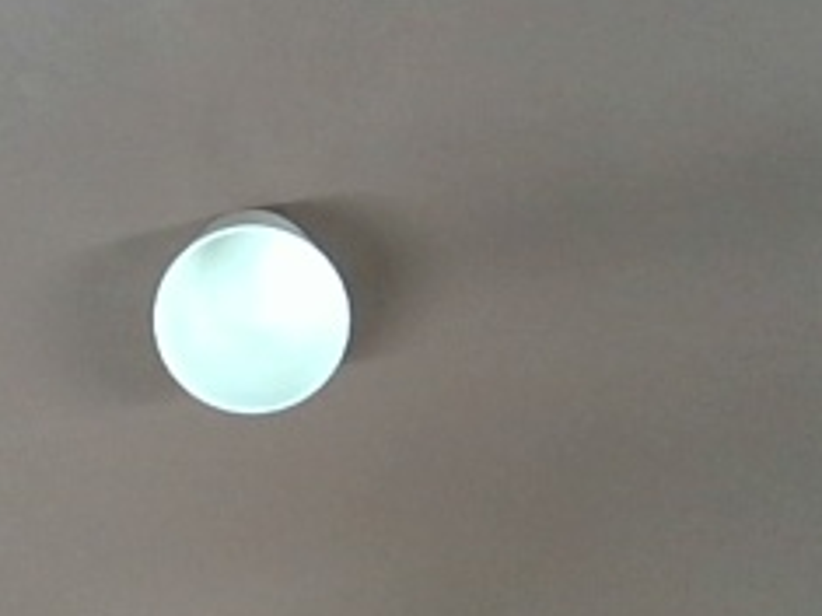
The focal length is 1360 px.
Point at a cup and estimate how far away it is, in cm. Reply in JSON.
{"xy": [253, 309], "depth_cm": 52.8}
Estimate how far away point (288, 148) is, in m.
0.601
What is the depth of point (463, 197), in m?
0.605
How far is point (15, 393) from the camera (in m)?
0.631
